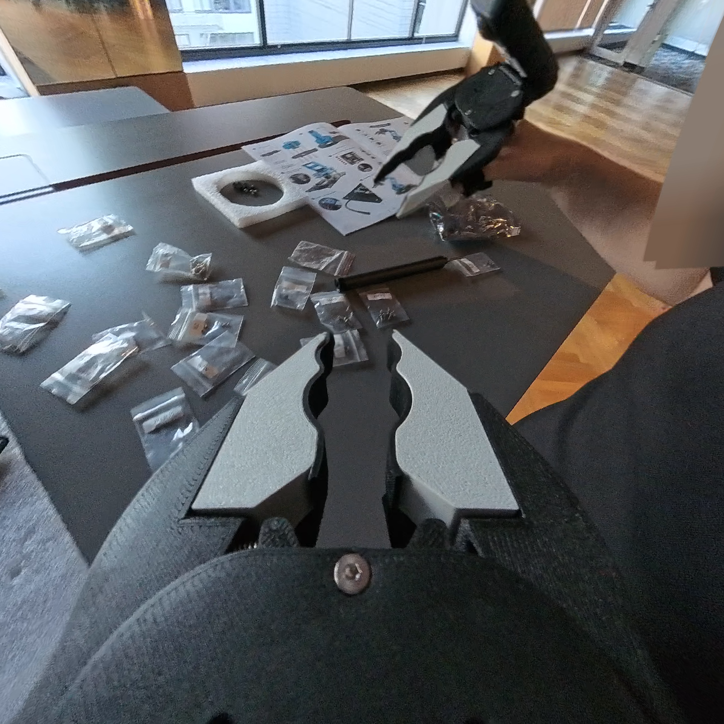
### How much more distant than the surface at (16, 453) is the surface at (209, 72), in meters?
around 2.439 m

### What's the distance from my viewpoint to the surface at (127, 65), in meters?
around 2.057 m

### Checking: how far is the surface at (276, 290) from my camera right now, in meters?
around 0.346 m

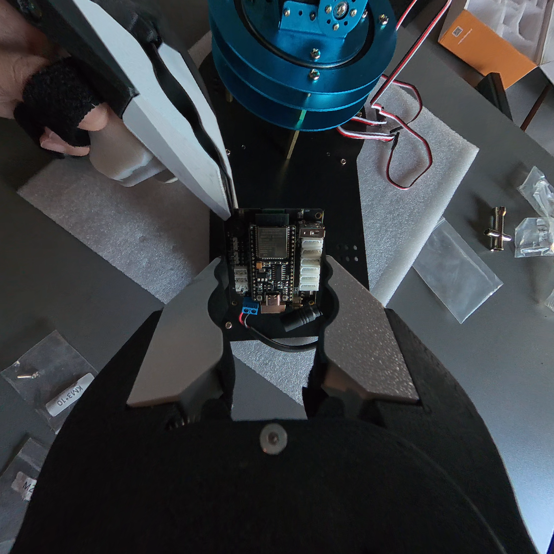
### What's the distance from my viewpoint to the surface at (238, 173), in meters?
around 0.193 m

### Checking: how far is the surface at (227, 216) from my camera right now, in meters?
around 0.135 m

